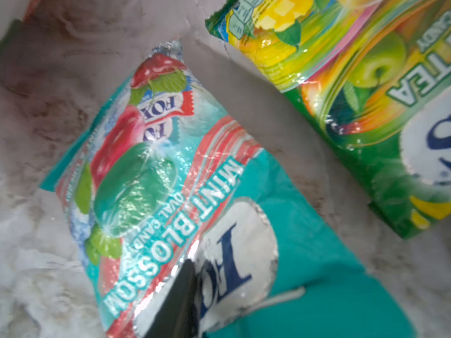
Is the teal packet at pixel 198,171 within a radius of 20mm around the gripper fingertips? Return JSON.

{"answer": false}

